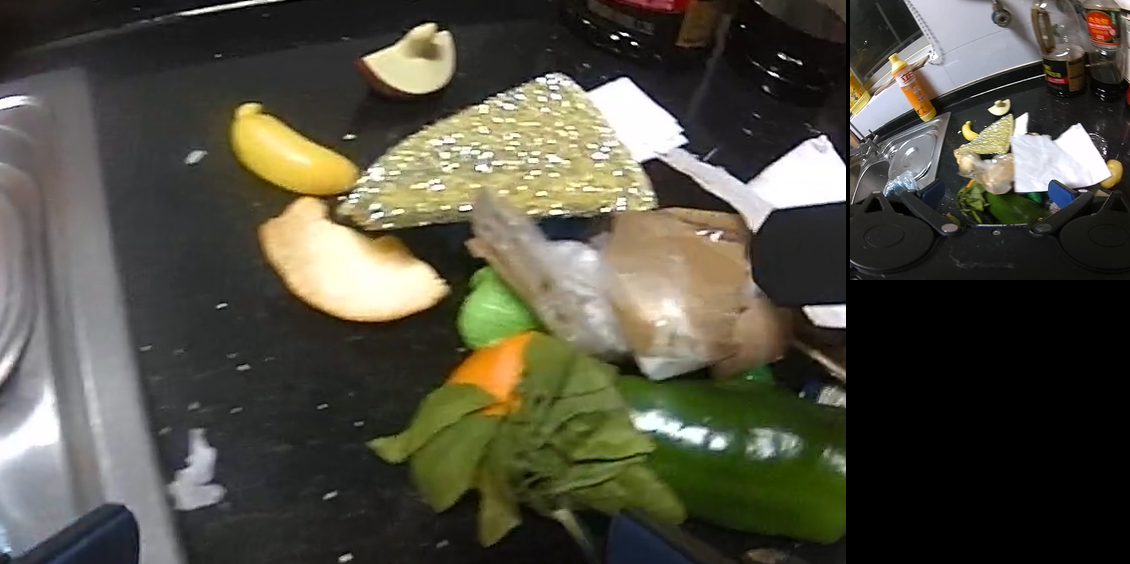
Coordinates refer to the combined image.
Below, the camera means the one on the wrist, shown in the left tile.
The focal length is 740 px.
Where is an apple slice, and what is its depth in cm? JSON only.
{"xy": [409, 62], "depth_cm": 34.2}
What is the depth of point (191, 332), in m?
0.26
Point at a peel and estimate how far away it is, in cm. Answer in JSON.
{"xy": [349, 276], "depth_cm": 25.9}
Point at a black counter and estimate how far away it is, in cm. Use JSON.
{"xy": [264, 410], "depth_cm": 24.1}
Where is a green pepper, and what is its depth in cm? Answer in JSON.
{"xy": [741, 455], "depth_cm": 19.3}
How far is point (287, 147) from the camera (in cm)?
29.7
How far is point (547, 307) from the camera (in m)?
0.21
